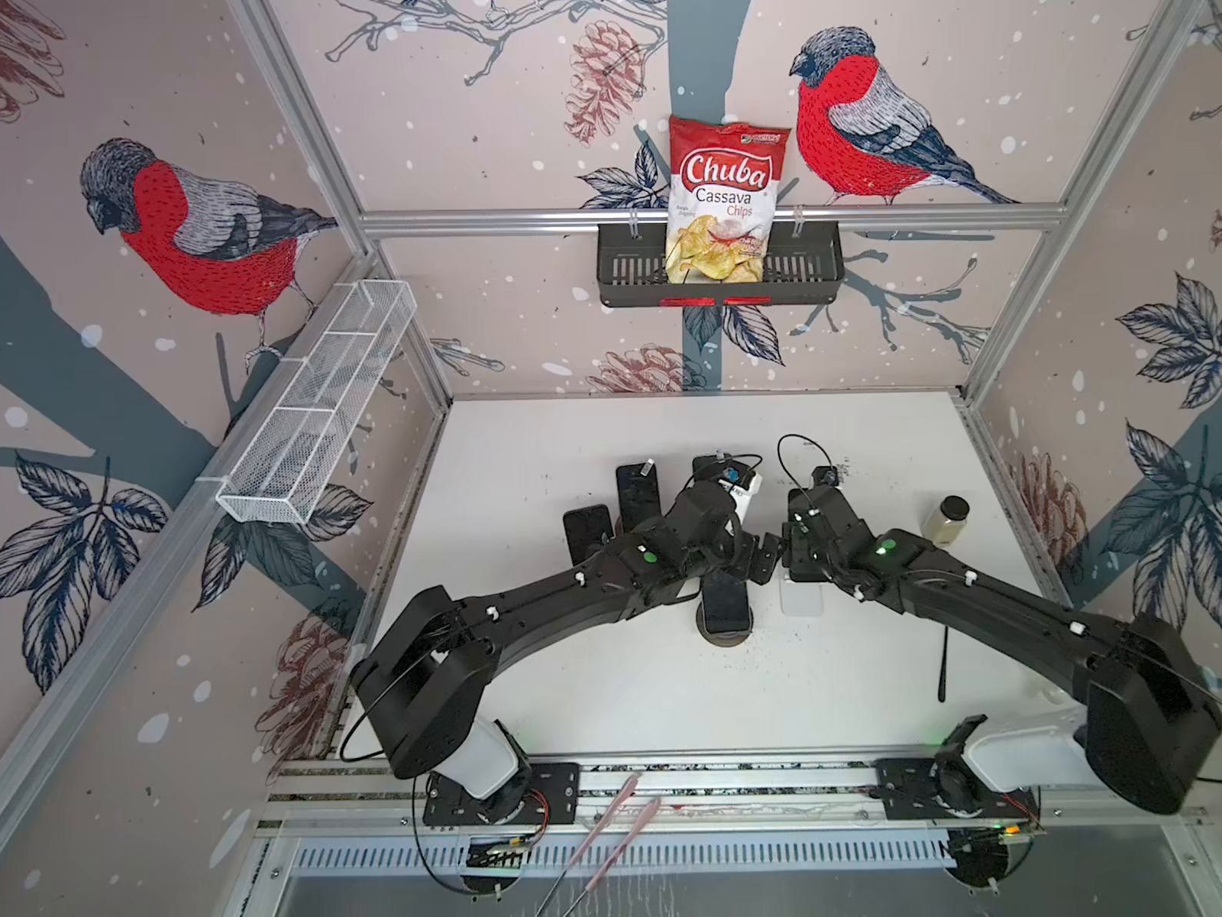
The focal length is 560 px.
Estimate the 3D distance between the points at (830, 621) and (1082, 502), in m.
0.48
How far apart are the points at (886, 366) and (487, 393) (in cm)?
90.3
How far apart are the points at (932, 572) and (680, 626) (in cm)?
45.4
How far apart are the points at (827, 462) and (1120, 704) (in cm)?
41.3
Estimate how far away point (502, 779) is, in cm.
62.2
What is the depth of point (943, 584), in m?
0.55
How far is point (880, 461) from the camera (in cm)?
111.8
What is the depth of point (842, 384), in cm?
127.2
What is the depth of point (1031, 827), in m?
0.71
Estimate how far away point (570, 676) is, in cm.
85.7
